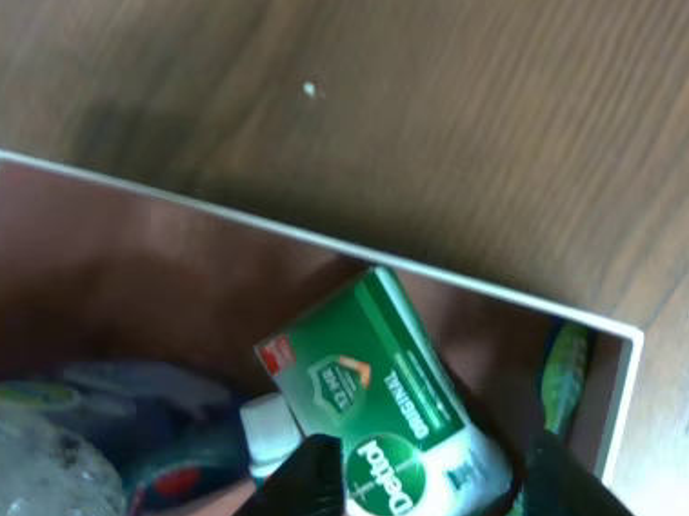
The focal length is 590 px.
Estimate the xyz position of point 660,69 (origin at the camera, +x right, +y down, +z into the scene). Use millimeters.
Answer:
(118, -70, 207)

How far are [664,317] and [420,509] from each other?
0.109 metres

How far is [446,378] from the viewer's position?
19.6 centimetres

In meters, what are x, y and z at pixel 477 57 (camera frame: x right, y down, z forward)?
(0.053, -0.080, 0.229)

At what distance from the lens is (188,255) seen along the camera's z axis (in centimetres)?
25.4

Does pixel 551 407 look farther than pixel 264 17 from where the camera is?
No

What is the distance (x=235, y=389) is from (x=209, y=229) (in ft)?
0.219

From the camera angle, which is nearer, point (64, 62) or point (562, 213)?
point (562, 213)

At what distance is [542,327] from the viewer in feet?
0.687

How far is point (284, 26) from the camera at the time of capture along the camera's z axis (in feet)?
0.838

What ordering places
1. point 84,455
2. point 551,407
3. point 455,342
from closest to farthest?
point 84,455
point 551,407
point 455,342

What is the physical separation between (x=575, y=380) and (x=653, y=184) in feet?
0.255

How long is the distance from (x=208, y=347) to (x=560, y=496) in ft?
0.648

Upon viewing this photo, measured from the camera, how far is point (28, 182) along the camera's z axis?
0.200 metres

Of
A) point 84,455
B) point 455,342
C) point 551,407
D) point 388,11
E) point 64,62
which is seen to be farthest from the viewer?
point 64,62

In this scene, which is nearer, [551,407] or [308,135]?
[551,407]

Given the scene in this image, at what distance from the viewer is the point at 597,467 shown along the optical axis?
0.420 feet

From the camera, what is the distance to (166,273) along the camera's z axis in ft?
0.843

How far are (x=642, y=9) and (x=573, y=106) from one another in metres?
0.045

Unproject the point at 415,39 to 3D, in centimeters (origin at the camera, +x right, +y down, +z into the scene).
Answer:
(2.9, -8.9, 23.7)

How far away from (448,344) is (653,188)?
0.313ft

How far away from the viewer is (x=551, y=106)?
0.716 ft

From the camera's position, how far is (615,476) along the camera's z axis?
20.0 cm
